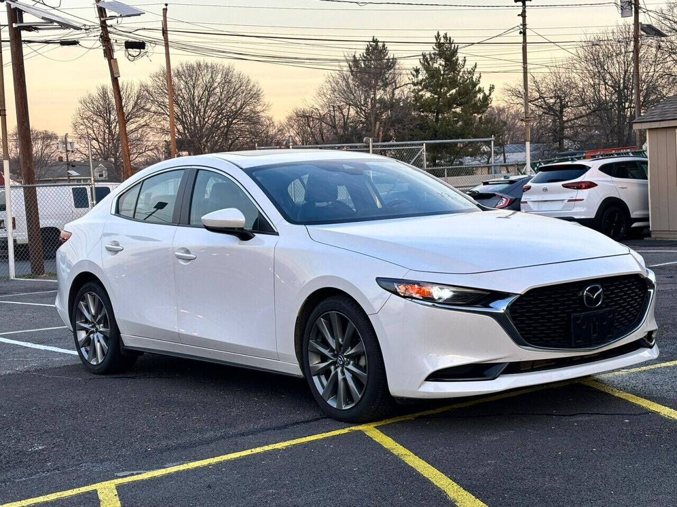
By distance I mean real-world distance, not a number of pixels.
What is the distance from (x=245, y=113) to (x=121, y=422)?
62515 mm

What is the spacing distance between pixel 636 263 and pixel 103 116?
245 ft

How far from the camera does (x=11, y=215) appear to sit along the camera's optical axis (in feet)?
56.3

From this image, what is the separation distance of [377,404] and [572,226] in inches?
68.1

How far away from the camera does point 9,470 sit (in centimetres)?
444

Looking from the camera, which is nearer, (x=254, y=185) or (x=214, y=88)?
(x=254, y=185)

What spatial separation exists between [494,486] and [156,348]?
3.20 meters

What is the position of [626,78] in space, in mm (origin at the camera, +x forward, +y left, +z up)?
(60781, -20498, 12442)

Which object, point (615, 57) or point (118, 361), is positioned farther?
point (615, 57)

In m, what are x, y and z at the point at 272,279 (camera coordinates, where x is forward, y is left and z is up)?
(5.19, 0.40, -0.16)

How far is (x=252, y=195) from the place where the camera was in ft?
18.1

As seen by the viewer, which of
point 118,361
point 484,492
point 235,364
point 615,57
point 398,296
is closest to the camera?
point 484,492

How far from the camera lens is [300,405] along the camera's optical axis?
541 cm

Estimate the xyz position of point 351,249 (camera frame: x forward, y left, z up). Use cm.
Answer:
(479, -7, 2)

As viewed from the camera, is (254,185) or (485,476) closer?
(485,476)

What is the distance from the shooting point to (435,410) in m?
5.07

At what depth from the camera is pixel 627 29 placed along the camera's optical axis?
198ft

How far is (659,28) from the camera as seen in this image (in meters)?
47.8

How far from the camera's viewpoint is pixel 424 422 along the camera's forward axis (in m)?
4.82

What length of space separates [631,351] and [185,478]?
257cm

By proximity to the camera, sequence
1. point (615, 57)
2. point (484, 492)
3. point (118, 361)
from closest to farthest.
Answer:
point (484, 492) < point (118, 361) < point (615, 57)

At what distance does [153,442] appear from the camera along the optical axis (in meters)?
4.82

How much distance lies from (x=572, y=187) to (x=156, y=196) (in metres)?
11.9
